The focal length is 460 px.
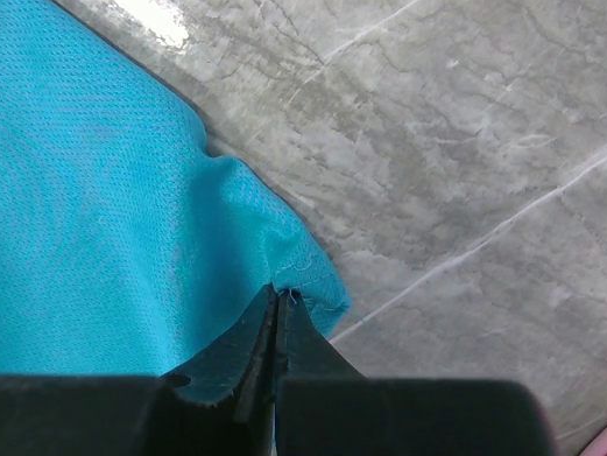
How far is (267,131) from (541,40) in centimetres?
8.5

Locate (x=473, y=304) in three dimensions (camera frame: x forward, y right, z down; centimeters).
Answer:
(16.1, 6.0, 2.7)

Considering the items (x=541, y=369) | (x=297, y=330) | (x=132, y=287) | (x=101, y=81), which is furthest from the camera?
(x=541, y=369)

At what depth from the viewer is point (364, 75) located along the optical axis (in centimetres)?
13.5

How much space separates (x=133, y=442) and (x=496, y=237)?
0.14m

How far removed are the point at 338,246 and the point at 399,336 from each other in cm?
4.1

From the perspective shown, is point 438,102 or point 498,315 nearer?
point 438,102

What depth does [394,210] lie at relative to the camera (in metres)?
0.15

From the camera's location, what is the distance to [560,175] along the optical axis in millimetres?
150

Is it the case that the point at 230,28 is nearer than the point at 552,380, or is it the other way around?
the point at 230,28

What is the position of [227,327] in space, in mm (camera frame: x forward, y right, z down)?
(155, -26, 34)

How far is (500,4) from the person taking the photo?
133 mm

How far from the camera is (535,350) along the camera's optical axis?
0.553 ft

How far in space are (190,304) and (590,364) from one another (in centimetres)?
15.0

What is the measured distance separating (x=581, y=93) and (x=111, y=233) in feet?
0.50

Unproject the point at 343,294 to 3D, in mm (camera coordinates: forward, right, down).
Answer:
(151, 13, 22)

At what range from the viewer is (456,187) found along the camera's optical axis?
14.7 centimetres

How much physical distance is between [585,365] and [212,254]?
14.5 cm

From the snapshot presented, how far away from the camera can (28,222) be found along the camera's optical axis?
0.14 metres

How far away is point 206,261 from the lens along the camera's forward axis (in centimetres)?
14.3

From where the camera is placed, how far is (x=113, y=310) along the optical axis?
5.87 inches

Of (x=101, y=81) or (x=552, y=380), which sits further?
(x=552, y=380)

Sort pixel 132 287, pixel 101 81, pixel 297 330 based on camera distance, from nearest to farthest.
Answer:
pixel 297 330 < pixel 101 81 < pixel 132 287
